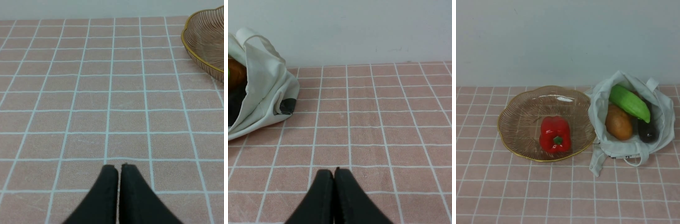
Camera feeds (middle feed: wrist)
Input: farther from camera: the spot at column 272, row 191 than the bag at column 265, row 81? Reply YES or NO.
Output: NO
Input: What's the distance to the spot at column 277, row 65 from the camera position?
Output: 42.5 cm
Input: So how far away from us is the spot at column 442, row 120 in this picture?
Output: 42.1 cm
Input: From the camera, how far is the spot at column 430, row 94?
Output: 48.5 cm
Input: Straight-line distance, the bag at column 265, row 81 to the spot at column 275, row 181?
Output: 14.5 cm
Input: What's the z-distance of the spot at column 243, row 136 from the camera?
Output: 38.2 cm
